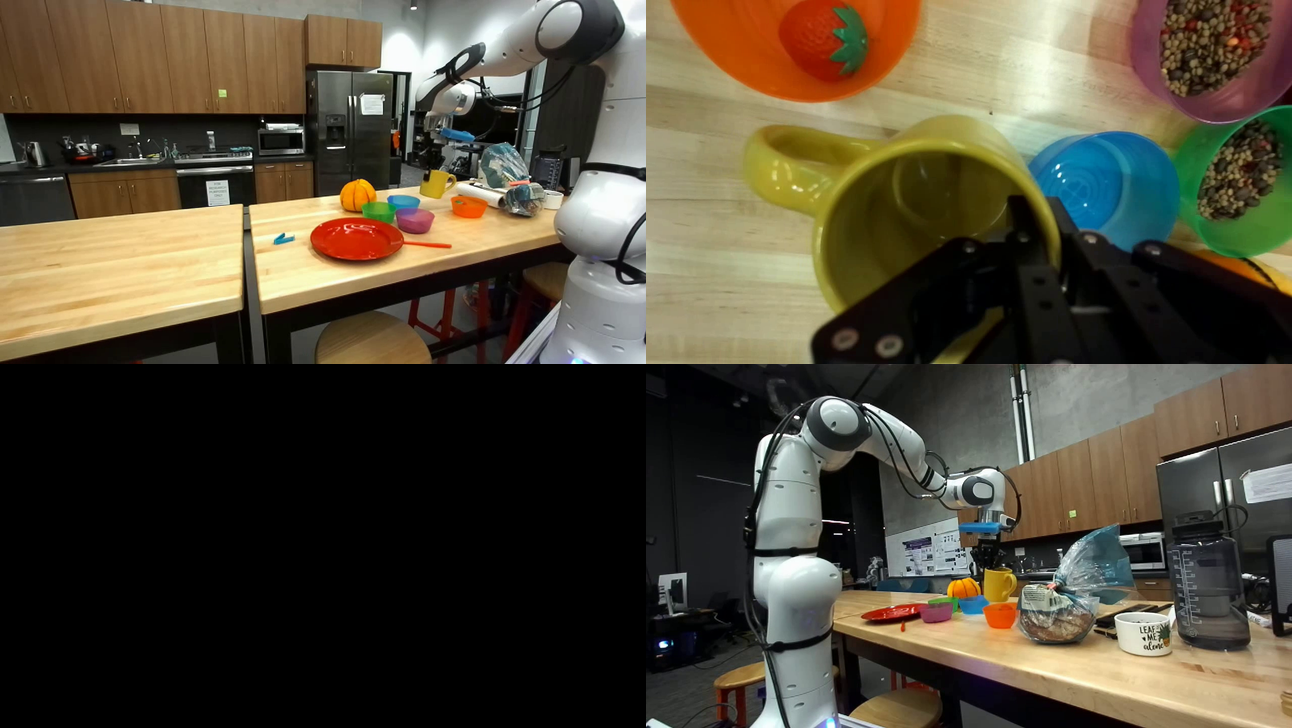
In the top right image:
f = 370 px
The Euclidean distance from the blue cup located at <1110, 194> to the yellow cup located at <929, 223> measures 16.4 centimetres.
Between the yellow cup located at <929, 223> and the blue cup located at <1110, 194>, the lens is nearest to the yellow cup.
The purple cup located at <1236, 106> has a depth from the camera of 27.2 centimetres.
